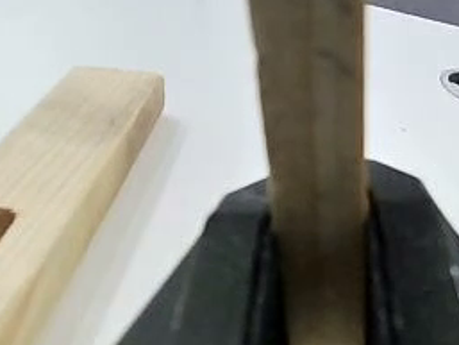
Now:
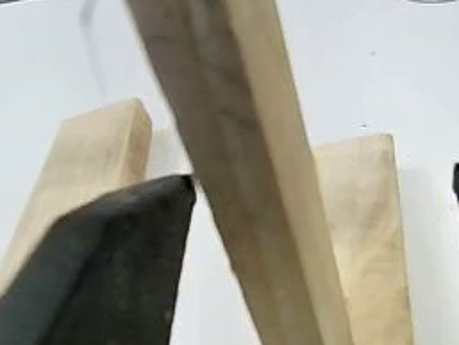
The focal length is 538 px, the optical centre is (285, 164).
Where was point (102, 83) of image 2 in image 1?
[131, 43]
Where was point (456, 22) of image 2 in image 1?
out of view
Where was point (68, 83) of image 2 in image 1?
[97, 28]
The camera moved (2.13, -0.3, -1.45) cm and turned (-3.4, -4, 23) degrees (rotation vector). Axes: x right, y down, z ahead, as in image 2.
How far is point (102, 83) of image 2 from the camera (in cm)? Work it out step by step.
Same point in image 1: (131, 43)
Lens distortion: small
Corrected for the turn = (131, 43) rotated by (3.4, 4, -23) degrees = (128, 75)
Shift in x = 128 − 102 = 26 px
Pixels from centre = 128 − 285 = -157 px
Depth = (focal length × move right − pixels from centre × move ahead) / shift = (538 × 2.13 − (-157) × (-1.45)) / 26 = (1145.94 − 227.65) / 26 = 918.29 / 26 = 35.3 cm
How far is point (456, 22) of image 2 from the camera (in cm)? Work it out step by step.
Same point in image 1: out of view, so can't triangulate
Estimated depth ≈ 34.6 cm
